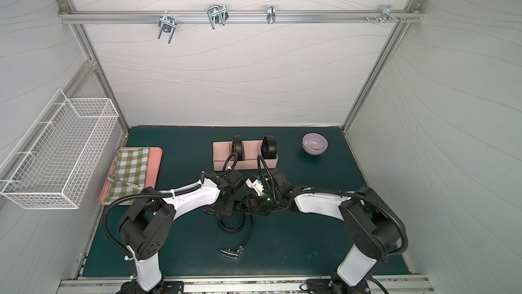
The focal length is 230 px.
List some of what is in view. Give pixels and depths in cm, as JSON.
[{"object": "black leather belt", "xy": [236, 147], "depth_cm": 98.5}, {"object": "purple small bowl", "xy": [313, 143], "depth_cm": 113.8}, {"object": "white cartoon handle spoon", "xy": [113, 177], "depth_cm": 100.1}, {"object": "aluminium base rail", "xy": [81, 293], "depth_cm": 76.1}]
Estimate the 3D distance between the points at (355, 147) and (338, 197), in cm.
79.1
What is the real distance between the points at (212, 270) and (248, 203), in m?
0.26
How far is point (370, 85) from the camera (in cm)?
104.6
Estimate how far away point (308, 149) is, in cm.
107.7
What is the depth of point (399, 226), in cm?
44.1
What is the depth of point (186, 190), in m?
0.57
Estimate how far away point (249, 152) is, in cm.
112.3
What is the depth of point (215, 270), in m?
0.80
